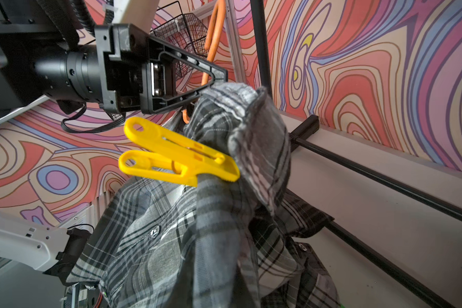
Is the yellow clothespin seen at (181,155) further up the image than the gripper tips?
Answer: Yes
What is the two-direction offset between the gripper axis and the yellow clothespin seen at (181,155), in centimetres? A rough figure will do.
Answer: Left 2 centimetres; up 5 centimetres
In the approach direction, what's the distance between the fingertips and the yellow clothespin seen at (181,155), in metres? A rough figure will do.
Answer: 0.01 metres
